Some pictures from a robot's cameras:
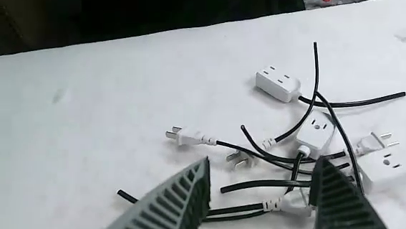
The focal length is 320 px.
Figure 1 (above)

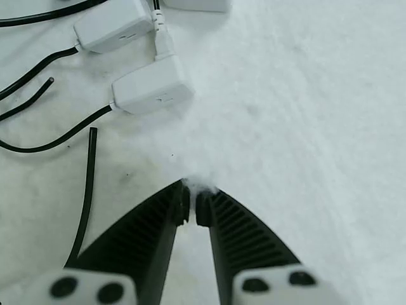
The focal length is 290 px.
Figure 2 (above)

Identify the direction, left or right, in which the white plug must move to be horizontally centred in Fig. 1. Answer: Left.
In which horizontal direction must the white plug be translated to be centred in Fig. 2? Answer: Right.
